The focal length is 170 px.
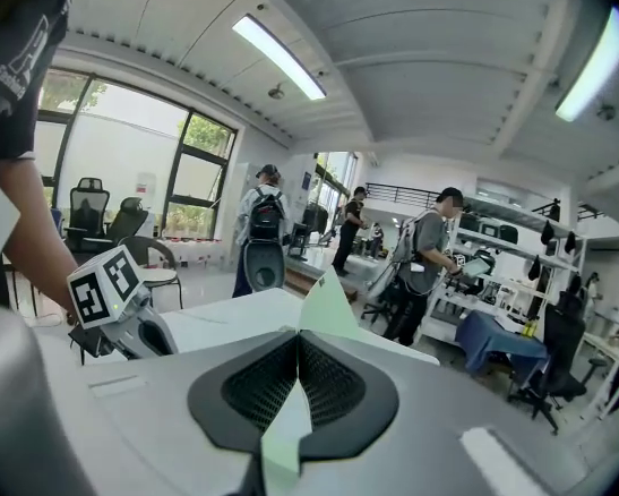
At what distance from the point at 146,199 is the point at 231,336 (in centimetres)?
236.0

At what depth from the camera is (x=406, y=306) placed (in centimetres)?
138.2

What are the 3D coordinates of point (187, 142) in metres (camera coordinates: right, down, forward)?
(-1.990, -1.759, 2.186)

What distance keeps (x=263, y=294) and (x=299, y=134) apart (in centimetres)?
370.3

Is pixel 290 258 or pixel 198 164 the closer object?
pixel 198 164

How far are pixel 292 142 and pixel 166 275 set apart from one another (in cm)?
368.9

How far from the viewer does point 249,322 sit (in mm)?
474

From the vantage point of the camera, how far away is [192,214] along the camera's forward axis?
8.829 ft

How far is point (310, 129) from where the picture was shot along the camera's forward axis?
3017mm

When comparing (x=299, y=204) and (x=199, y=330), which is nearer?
(x=199, y=330)

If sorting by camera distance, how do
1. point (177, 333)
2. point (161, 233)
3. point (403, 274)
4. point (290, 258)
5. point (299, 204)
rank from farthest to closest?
1. point (299, 204)
2. point (290, 258)
3. point (161, 233)
4. point (403, 274)
5. point (177, 333)

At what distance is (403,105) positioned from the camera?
173.7cm

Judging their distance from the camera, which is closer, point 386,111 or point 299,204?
point 386,111

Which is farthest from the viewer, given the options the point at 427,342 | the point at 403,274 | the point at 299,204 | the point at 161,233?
the point at 299,204

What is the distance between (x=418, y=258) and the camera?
134.6 centimetres

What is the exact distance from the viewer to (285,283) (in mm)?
2949

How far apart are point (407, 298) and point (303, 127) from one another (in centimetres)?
337.8

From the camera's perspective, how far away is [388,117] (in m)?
2.06

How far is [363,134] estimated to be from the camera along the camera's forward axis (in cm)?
265.0

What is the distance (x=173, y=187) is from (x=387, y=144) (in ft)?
11.70

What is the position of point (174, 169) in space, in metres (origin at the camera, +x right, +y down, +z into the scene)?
(-2.116, -1.260, 2.142)

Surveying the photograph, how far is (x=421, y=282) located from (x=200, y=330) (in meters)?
1.53

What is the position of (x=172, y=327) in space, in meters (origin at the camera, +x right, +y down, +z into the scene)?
(-0.345, 0.203, 0.338)
